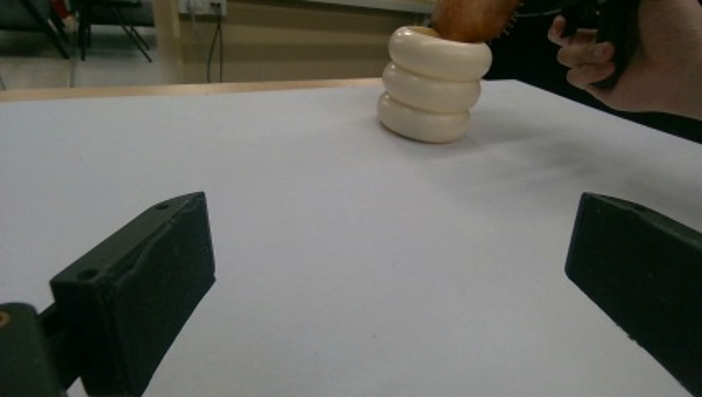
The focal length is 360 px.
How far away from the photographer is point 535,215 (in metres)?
0.29

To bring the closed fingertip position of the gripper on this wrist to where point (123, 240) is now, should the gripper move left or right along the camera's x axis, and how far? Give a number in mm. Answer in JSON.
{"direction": "left", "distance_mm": 52}

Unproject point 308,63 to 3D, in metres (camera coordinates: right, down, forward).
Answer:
(-0.195, -0.622, 1.649)

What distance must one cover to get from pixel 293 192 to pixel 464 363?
159 millimetres

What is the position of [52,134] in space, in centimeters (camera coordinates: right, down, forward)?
(-23.9, -5.1, 28.5)

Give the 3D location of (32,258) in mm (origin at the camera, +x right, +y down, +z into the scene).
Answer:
(-162, 30, 181)

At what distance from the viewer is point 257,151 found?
31.1 cm

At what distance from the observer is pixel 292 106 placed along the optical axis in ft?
1.36

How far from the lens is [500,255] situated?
236mm

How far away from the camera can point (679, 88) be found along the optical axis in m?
0.30

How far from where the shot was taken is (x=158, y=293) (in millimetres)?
68

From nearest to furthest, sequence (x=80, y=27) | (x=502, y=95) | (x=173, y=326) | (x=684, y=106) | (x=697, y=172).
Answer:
(x=173, y=326) < (x=684, y=106) < (x=697, y=172) < (x=502, y=95) < (x=80, y=27)

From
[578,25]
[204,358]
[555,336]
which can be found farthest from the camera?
[578,25]

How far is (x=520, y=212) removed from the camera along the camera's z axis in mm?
287

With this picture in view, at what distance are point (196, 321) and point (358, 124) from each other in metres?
0.28

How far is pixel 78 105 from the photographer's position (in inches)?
13.24

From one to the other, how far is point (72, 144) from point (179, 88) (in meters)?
0.20

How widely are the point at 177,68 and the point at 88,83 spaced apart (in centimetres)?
124.2

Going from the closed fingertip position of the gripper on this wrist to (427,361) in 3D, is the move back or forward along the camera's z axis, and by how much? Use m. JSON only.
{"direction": "forward", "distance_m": 0.053}

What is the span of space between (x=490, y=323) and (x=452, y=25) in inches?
10.83

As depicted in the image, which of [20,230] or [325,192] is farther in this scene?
[325,192]

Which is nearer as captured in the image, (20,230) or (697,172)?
(20,230)

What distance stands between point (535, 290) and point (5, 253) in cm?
28.9

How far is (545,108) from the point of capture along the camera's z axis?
558 mm

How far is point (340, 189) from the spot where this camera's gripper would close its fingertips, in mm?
168

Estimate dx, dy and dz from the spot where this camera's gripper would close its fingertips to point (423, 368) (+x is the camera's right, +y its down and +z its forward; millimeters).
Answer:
(23, 75, 50)
